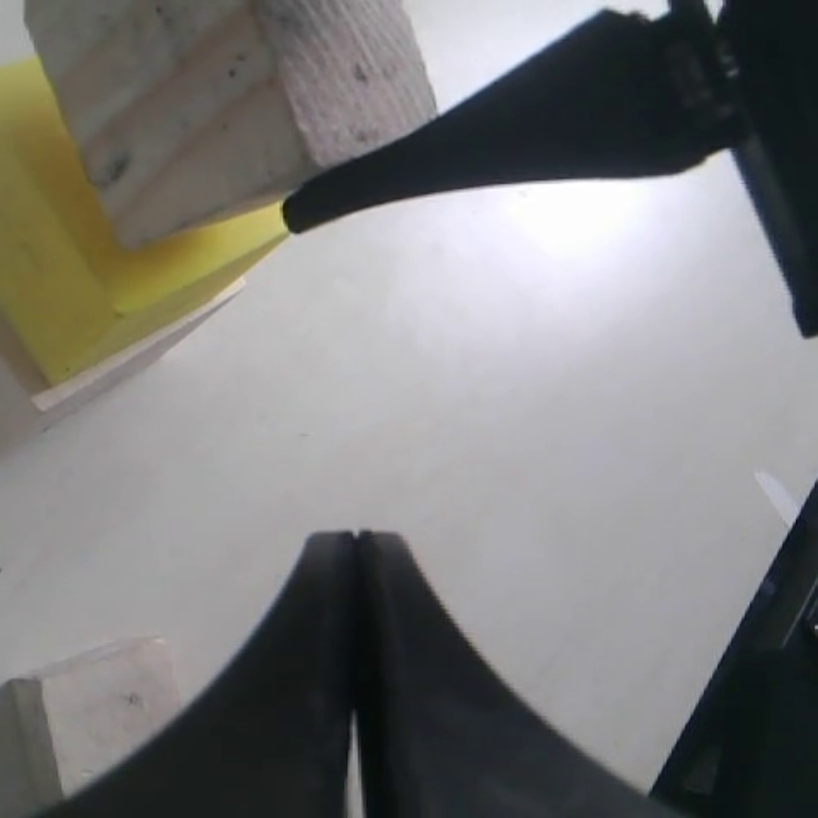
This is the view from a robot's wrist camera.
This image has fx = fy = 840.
For the TCP to aim directly at the yellow cube @ <11, 195>, the required in-plane correction is 78 millimetres left and 42 millimetres up.
Relative to where the gripper currently aims, the small wooden cube @ <91, 708> lies 79 millimetres left and 109 millimetres down.
The axial distance from the jaws to the small wooden cube @ <91, 708> is 98 millimetres.
